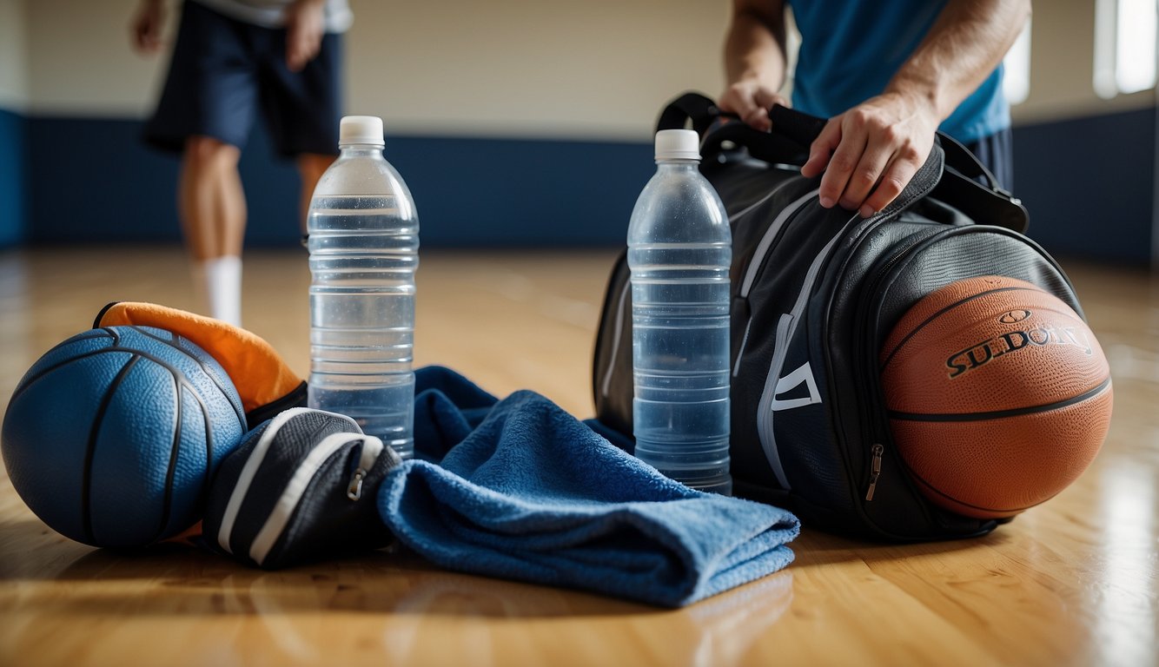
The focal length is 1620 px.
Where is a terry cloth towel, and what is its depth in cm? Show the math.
Pixel: (566, 503)
Opposite edges: (406, 461), (784, 565)
Size in pixels = √((784 - 406)² + (565 - 461)²) = 392 px
True size ≈ 36.1 cm
Depth = focal length × true size / size in pixels = 1620 × 36.1 / 392 = 149.2 cm
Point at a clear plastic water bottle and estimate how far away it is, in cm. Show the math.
Pixel: (680, 318)
Opposite edges: (673, 130), (687, 485)
Size in pixels = √((687 - 673)² + (485 - 130)²) = 355 px
True size ≈ 37.2 cm
Depth = focal length × true size / size in pixels = 1620 × 37.2 / 355 = 169.8 cm
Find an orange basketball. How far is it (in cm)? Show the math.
Pixel: (996, 394)
Opposite edges: (968, 280), (1021, 510)
Size in pixels = √((1021 - 968)² + (510 - 280)²) = 236 px
True size ≈ 22.1 cm
Depth = focal length × true size / size in pixels = 1620 × 22.1 / 236 = 151.7 cm
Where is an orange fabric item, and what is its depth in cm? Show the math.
Pixel: (221, 346)
Opposite edges: (110, 304), (302, 392)
Size in pixels = √((302 - 110)² + (392 - 304)²) = 211 px
True size ≈ 21.0 cm
Depth = focal length × true size / size in pixels = 1620 × 21.0 / 211 = 161.2 cm
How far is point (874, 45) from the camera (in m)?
1.933
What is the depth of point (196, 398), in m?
1.489
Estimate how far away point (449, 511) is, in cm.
152.9
